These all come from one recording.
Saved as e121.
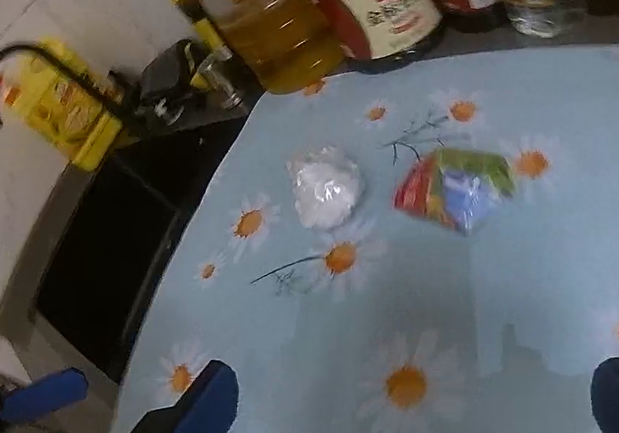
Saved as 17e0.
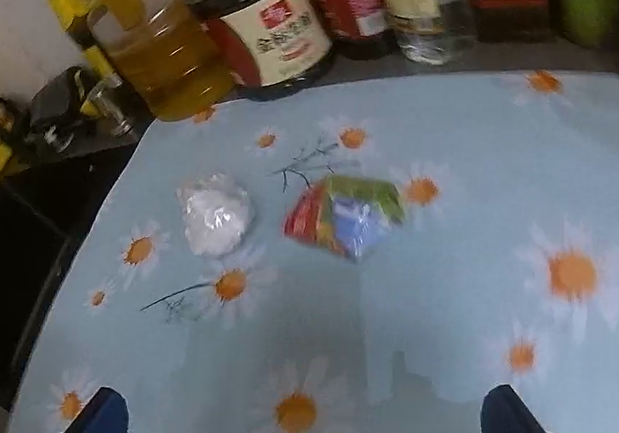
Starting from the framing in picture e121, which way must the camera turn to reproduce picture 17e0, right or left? right
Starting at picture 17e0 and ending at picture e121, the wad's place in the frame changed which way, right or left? right
